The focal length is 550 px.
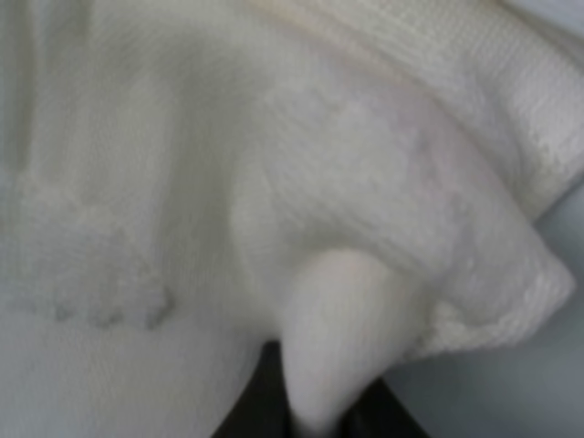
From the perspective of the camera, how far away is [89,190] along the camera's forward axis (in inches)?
4.41

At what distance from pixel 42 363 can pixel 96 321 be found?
0.053 feet

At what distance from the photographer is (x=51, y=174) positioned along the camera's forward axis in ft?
0.369

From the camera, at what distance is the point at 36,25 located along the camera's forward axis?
4.17 inches

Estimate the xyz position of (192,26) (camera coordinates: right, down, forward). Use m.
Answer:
(-0.018, -0.036, 0.102)

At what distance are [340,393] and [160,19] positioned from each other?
0.073 metres

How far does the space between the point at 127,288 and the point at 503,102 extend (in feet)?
0.266

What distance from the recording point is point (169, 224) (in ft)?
0.370

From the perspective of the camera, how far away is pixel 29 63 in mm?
108

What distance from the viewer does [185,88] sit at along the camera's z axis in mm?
107

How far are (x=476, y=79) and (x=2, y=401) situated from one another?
0.119 meters

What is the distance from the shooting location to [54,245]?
11.4cm

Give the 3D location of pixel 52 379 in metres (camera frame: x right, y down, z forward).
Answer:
(-0.052, 0.034, 0.122)

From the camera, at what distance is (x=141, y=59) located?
107 millimetres

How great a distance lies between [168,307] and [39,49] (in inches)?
2.22

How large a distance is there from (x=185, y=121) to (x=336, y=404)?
0.060 m

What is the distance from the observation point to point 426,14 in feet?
0.320

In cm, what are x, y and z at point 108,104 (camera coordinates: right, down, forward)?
(-3.7, -2.3, 11.1)
